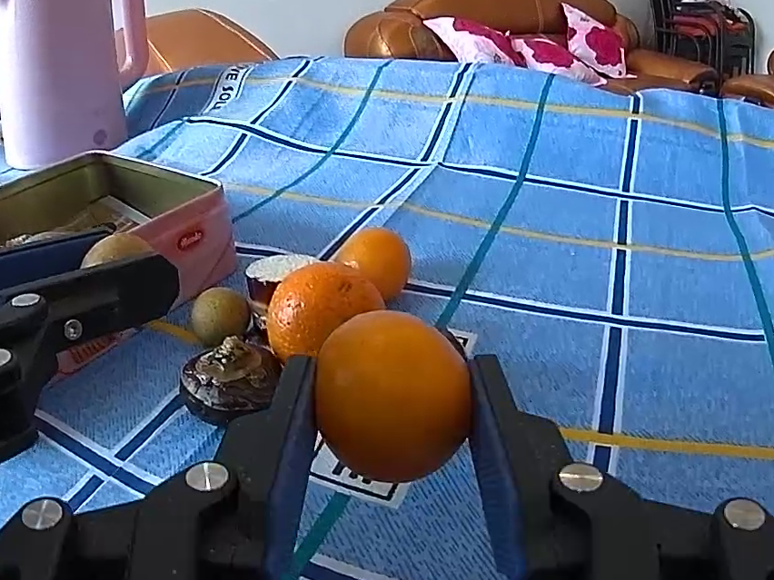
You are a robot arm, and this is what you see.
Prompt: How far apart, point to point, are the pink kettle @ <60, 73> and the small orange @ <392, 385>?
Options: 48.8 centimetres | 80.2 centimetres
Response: 48.8 centimetres

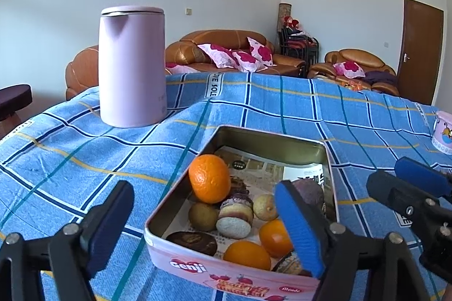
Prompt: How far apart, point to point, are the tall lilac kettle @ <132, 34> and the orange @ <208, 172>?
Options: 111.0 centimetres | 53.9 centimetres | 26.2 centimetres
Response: 26.2 centimetres

